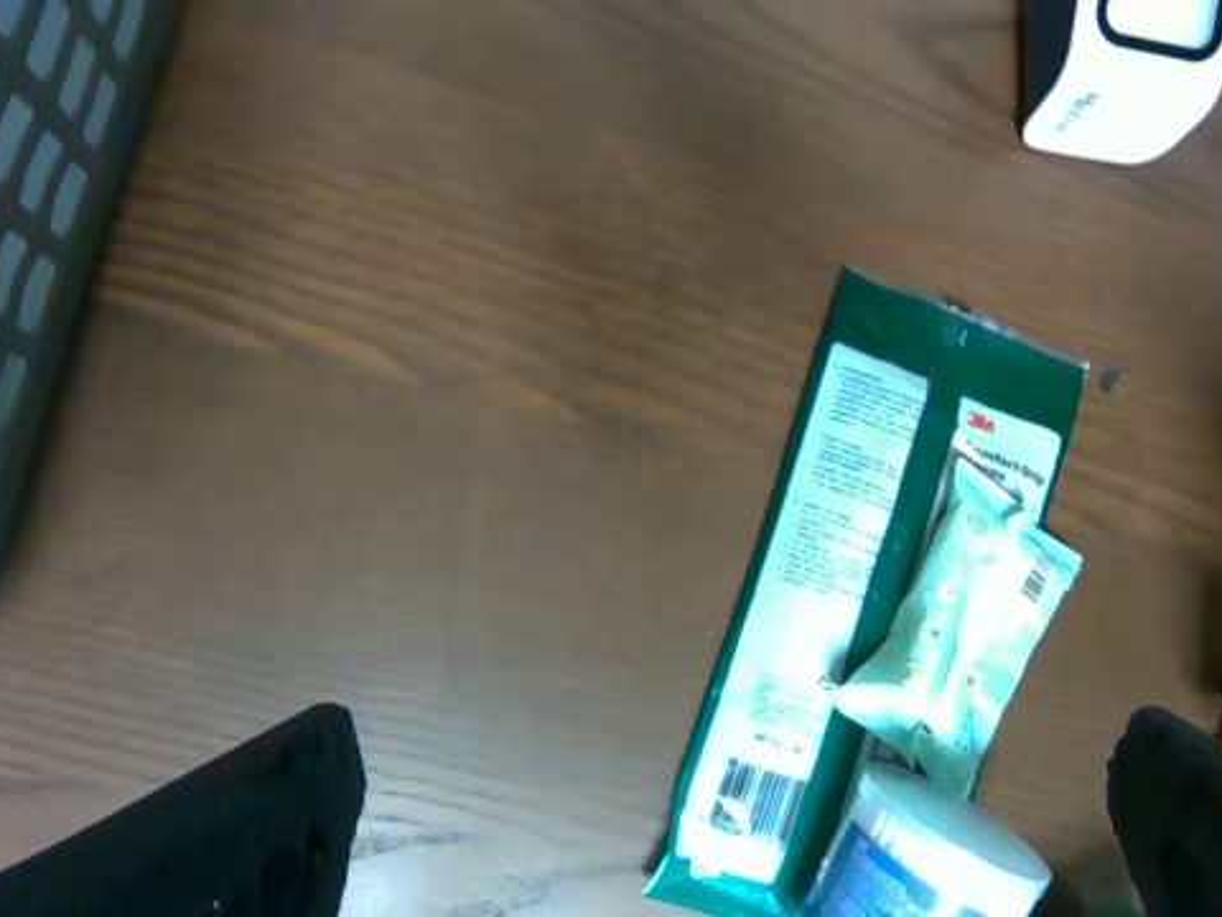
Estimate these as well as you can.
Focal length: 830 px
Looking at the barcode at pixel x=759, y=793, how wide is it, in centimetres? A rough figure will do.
around 3 centimetres
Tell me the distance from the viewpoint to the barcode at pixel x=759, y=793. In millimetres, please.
around 359 millimetres
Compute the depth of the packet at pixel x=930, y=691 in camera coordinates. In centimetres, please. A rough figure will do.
around 35 centimetres
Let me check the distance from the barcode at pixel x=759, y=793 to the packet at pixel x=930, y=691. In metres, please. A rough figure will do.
around 0.09 metres
